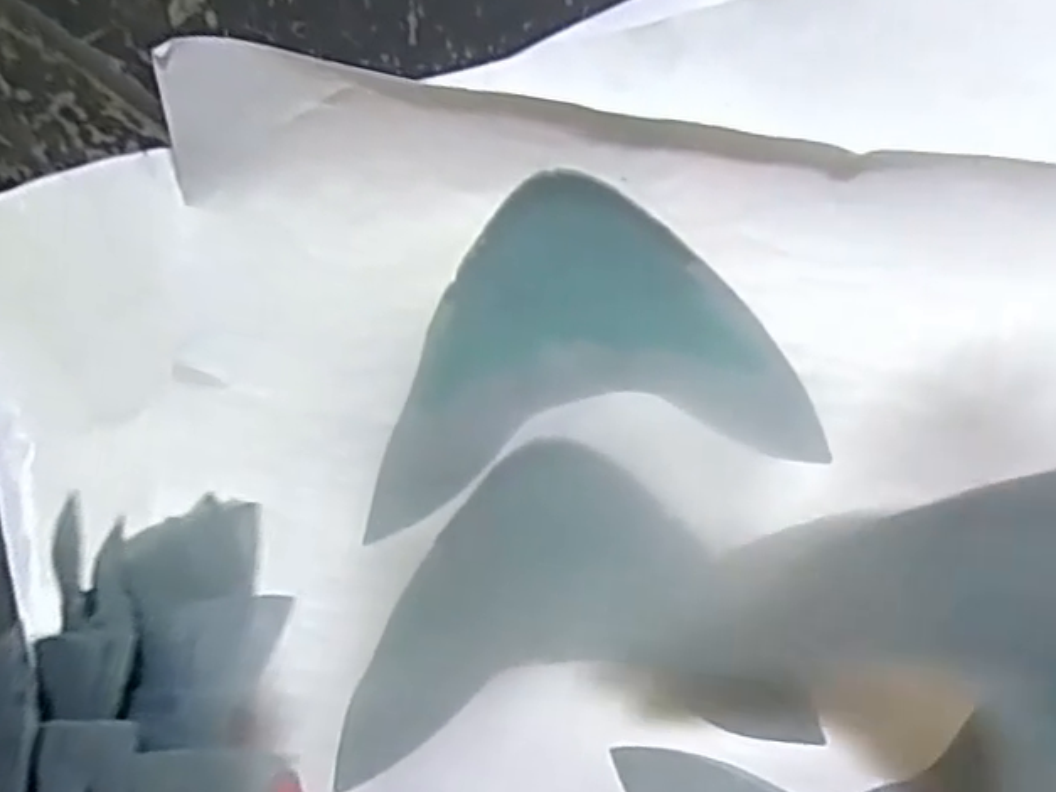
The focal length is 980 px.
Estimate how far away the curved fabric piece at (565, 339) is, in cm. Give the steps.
Opposite edges: (384, 451), (829, 451)
Real size ≈ 16.6 cm
Size in the image = 829 - 384 = 445 px
Depth = focal length × real size / size in the image = 980 × 16.6 / 445 = 36.6 cm
